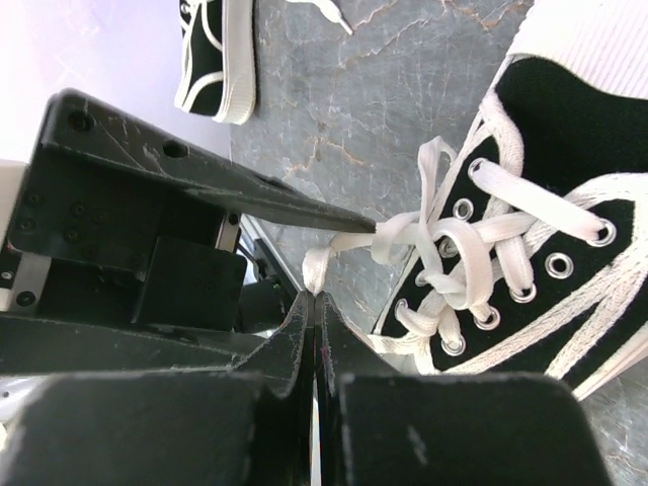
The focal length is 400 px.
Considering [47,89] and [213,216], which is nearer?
[213,216]

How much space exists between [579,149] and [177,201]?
0.501ft

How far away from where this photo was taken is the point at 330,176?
34.8 cm

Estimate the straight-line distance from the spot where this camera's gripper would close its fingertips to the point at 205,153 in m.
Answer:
0.07

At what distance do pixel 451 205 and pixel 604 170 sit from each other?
5.1 cm

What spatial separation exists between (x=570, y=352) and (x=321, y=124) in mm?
271

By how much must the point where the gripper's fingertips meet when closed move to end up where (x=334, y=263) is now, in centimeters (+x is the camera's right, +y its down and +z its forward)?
(1.4, -0.2, 22.5)

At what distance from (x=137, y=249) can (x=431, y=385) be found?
157mm

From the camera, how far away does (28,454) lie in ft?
0.10

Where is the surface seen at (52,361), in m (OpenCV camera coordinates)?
(-0.095, 0.041, 0.138)

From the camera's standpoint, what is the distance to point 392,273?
0.963 ft

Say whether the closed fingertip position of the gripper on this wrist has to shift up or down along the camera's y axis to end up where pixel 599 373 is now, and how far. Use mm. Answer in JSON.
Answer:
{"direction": "down", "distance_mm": 22}

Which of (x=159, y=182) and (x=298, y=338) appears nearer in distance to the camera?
(x=298, y=338)

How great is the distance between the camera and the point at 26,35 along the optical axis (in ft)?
1.57

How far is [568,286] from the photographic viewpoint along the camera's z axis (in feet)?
0.41

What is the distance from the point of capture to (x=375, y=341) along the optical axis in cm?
16.8

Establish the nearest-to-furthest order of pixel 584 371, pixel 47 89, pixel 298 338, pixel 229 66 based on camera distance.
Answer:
pixel 298 338 → pixel 584 371 → pixel 229 66 → pixel 47 89

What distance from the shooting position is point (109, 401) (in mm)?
33

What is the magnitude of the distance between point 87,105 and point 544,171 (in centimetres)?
15.9

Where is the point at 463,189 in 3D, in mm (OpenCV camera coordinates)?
(53, -20, 148)

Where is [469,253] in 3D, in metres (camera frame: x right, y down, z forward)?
(0.049, 0.003, 0.131)

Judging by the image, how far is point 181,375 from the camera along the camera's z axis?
35mm

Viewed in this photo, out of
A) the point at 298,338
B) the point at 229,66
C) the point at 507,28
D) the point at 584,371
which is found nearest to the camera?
the point at 298,338

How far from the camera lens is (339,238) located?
160mm

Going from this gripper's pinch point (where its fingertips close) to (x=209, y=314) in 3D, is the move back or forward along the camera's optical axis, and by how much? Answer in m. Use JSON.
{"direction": "forward", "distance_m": 0.037}

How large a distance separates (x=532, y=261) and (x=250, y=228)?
49.6cm
